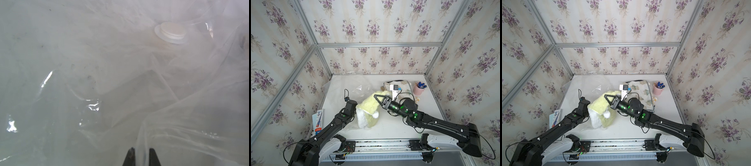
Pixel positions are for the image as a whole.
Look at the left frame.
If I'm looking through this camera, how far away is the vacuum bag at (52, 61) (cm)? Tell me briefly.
14.8 cm or so.
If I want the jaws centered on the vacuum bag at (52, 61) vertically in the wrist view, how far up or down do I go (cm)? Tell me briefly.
3.5 cm up relative to the gripper axis.
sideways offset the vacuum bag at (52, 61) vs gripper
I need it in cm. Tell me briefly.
9.5 cm to the left to line up with the vacuum bag at (52, 61).
